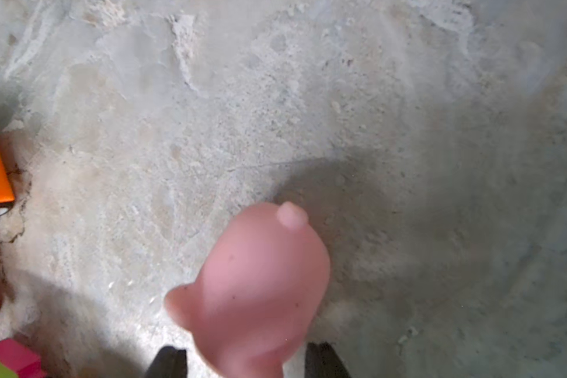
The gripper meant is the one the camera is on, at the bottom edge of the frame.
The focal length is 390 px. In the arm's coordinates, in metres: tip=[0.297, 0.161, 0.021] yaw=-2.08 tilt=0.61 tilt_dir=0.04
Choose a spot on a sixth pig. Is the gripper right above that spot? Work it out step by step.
Sixth pig: at (258, 292)
Where the gripper would land: (239, 364)
Offset right in the image ≈ 0.006 m
Offset up in the image ≈ 0.017 m
Image right, in the arm's axes = (cos(yaw), sin(yaw)) = (cos(-2.08), sin(-2.08)) = (-0.487, -0.873)
Image up, in the arm's axes = (-sin(yaw), cos(yaw)) = (0.873, -0.487)
Move = offset right · image right + offset up · image up = 0.006 · (-0.487, -0.873) + 0.017 · (0.873, -0.487) = (0.012, -0.014) m
Goal = tip + move = (0.297, 0.161) + (0.012, -0.014) = (0.309, 0.147) m
Distance to move = √(0.012² + (-0.014)²) = 0.018 m
Lined up (within 0.02 m)? 0.018 < 0.02, so yes
